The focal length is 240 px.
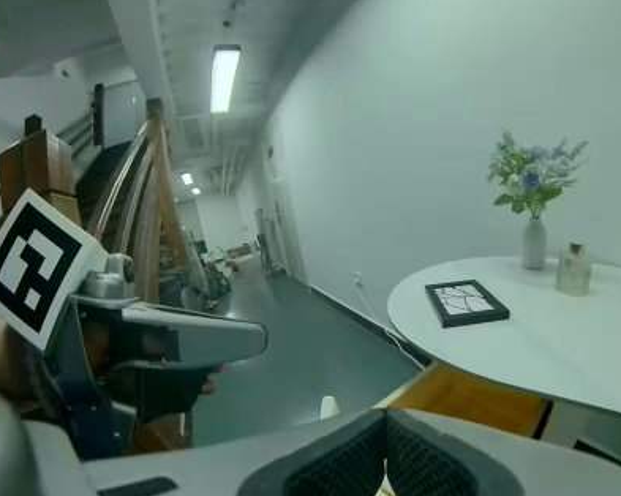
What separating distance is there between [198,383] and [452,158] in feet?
3.220

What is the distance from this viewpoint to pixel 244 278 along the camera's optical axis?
4.179 m

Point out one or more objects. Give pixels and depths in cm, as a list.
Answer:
- drawer [476,403]: 33.5 cm

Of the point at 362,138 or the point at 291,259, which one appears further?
the point at 291,259

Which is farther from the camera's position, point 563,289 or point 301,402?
point 301,402

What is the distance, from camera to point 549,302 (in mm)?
269

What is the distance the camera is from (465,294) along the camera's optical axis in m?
0.364

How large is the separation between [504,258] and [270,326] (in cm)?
199.2

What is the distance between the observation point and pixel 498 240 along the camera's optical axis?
654 mm

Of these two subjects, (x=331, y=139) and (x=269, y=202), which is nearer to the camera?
(x=331, y=139)

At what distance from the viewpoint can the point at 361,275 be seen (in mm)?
1633

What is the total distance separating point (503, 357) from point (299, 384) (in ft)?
4.308

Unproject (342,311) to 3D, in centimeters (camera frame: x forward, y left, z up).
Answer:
(209.0, -26.8, -57.0)

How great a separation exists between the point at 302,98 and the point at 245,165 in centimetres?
313.1

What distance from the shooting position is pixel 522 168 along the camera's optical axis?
35.7 cm

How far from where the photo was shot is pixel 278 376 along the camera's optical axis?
141.3 centimetres

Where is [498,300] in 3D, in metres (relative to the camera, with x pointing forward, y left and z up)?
(0.304, -0.304, -0.079)

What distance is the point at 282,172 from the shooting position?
2.906 m
